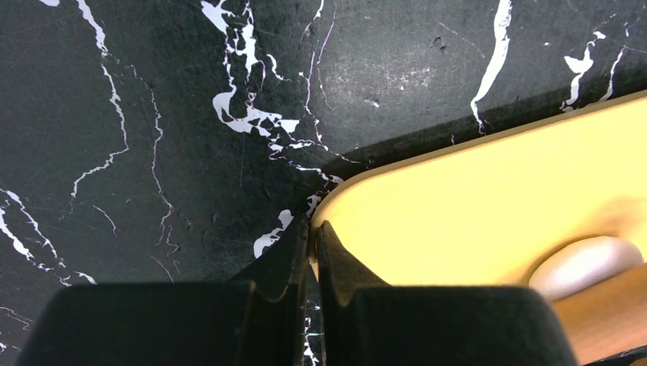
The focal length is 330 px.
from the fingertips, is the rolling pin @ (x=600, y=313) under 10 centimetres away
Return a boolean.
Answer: False
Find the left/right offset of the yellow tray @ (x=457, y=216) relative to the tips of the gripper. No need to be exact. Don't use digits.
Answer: Seven centimetres right.
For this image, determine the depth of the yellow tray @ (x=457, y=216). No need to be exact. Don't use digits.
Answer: Sixteen centimetres.
